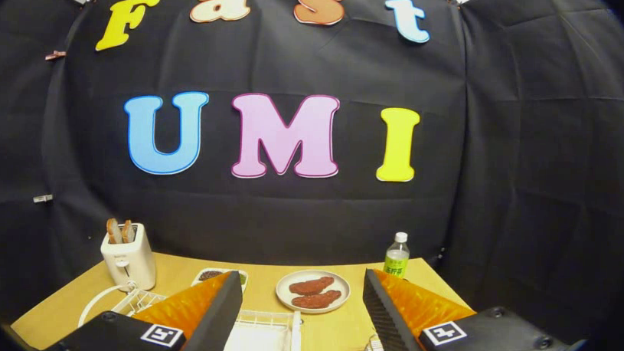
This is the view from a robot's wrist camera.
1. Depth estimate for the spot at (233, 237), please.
789 mm
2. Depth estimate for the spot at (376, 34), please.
780 mm
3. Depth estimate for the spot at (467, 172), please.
911 mm
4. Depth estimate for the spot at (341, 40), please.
763 mm
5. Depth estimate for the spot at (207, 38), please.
679 mm
